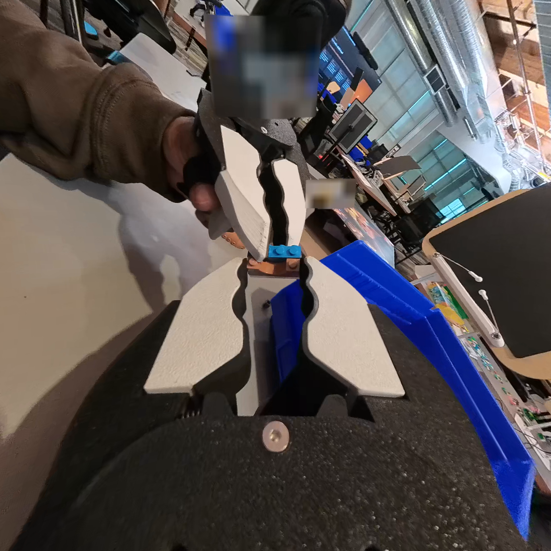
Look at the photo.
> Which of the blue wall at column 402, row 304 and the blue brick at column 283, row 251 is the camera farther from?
blue wall
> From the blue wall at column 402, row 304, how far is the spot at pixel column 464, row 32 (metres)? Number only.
6.080
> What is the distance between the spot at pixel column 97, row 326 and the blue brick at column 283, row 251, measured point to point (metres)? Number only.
0.163
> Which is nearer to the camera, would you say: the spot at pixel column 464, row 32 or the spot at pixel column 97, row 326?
spot at pixel column 97, row 326
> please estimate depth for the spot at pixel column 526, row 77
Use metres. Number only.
3.820
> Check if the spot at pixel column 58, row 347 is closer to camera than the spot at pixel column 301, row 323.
yes
